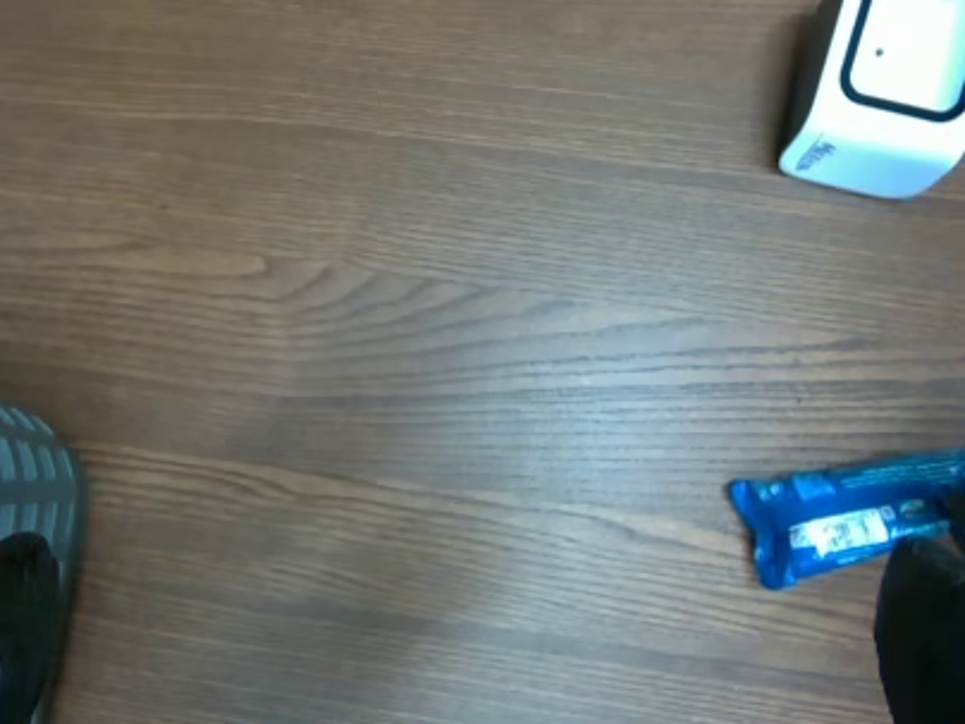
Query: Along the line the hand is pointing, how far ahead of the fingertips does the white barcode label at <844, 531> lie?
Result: Only counting the approach direction, the white barcode label at <844, 531> is forward of the fingertip plane by 25.4cm.
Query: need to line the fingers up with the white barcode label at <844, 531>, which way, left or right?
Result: Relative to the end effector, the white barcode label at <844, 531> falls on the right.
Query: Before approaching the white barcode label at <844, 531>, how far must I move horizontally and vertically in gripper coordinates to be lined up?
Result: The in-plane displacement from the gripper axis to the white barcode label at <844, 531> amounts to 21.0cm right and 22.4cm down.
